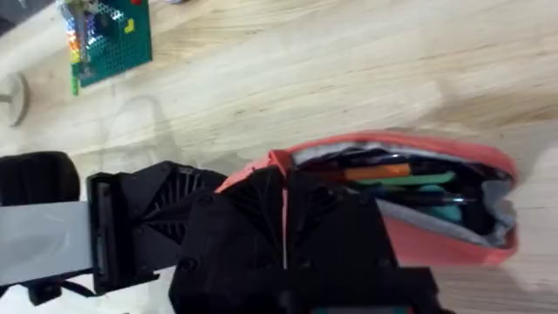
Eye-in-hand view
distance from camera to the point at [303, 190], in inches? Tell me briefly.
6.1 inches from the camera.

Is it the point at [140, 214] or the point at [98, 170] that's closer to the camera? Tell me briefly.
The point at [140, 214].

how far is the point at [199, 234] from the point at [303, 190] in real life
In inches, please. Tell me briefly.
Just about 2.1 inches.

Compute the depth difference, the point at [460, 110] minus the point at [199, 234]. In inches, please. Tell me briefly.
Around 4.9 inches deeper.

Where along the depth axis is the point at [123, 13], counting from the camera, in inches? Answer in a sentence.
It's roughly 17.6 inches from the lens.

Depth estimate for the point at [270, 137], please. In inches, please. Answer in a sentence.
That's 13.1 inches.

Find the real distance, not the image one, between the point at [123, 13] and the point at [270, 137]. In inches, please. Tell me briefly.
About 11.8 inches, straight-line.

